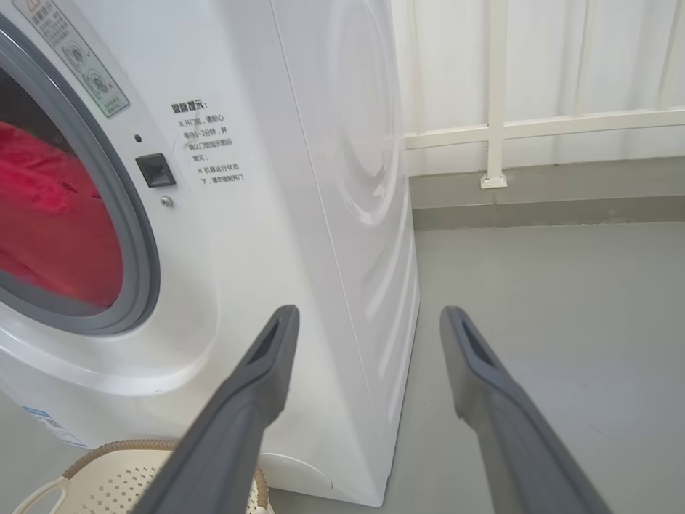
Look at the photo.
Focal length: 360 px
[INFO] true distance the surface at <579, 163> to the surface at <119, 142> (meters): 1.103
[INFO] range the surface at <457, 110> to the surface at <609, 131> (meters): 0.416
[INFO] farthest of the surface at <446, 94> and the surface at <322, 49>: surface at <446, 94>
